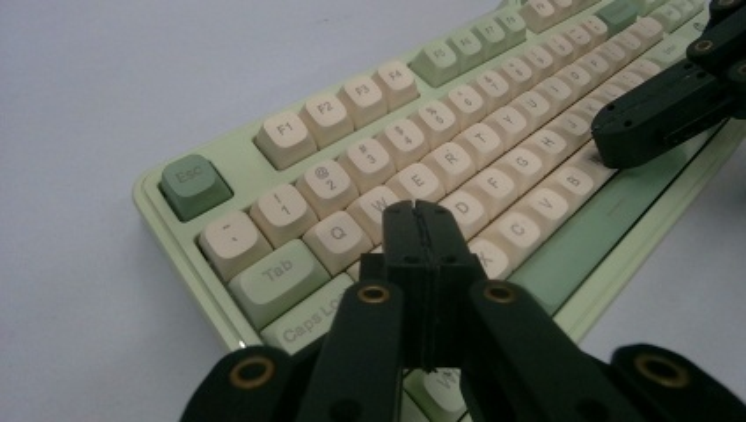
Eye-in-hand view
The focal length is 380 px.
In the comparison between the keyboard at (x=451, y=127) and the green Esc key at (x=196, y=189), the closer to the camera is the green Esc key.
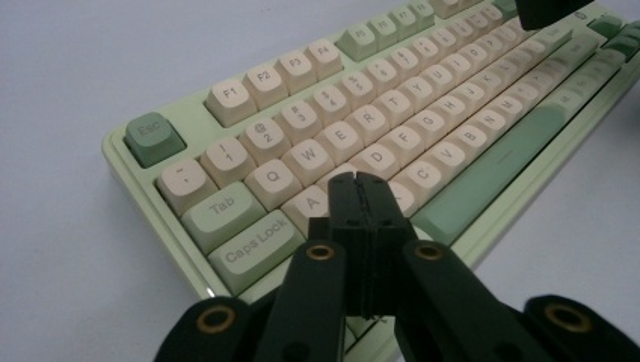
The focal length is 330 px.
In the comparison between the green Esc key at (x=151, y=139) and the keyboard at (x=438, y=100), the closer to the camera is the green Esc key.
